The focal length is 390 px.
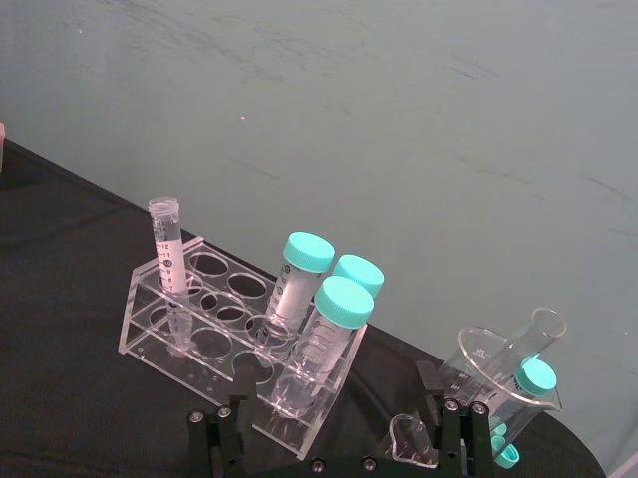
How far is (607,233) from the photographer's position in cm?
64.6

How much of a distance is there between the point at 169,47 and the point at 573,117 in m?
0.727

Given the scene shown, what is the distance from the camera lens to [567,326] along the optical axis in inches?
28.32

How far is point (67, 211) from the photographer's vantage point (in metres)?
0.417

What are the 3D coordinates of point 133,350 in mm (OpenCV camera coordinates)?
(-137, 82, 290)

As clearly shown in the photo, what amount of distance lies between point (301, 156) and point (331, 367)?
1.850ft

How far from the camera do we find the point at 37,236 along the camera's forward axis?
14.49 inches

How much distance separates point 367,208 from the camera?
76.0 centimetres

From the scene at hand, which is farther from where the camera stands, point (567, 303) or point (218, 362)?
point (567, 303)

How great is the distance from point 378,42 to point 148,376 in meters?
0.610

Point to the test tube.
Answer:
(168, 267)

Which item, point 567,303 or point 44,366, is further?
point 567,303

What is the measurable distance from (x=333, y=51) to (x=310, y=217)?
0.311m

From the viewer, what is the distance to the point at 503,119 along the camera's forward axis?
0.633 meters

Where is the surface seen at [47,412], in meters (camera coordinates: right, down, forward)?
(-0.165, 0.106, 0.237)

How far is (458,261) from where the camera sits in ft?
2.435

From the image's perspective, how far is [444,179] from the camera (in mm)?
696
